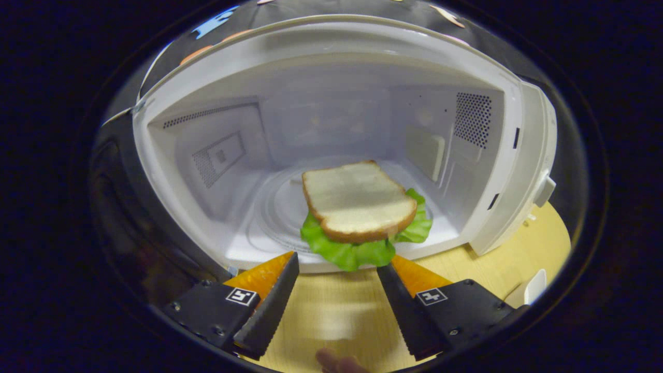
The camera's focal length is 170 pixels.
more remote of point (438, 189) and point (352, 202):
point (438, 189)
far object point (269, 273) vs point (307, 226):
point (307, 226)
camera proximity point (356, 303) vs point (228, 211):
point (356, 303)
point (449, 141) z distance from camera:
161 mm
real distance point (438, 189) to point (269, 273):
229 mm
